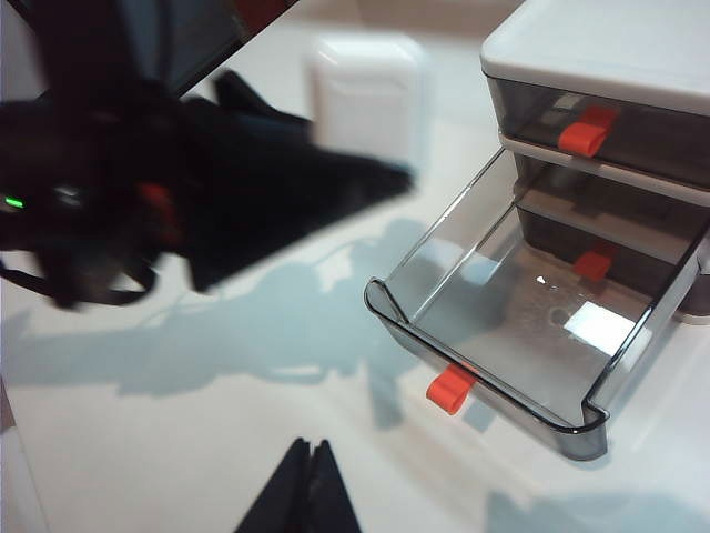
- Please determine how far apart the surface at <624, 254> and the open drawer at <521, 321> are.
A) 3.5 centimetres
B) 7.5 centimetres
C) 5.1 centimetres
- B
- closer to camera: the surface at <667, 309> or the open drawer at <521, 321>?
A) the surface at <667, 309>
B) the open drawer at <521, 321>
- A
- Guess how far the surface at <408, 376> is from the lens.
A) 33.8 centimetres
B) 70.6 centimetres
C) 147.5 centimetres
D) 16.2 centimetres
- A
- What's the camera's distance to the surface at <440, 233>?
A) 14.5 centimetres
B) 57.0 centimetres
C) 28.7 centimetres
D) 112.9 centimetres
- C
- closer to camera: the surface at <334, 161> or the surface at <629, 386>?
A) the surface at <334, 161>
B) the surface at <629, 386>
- A
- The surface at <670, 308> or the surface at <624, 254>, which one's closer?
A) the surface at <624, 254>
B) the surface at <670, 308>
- B
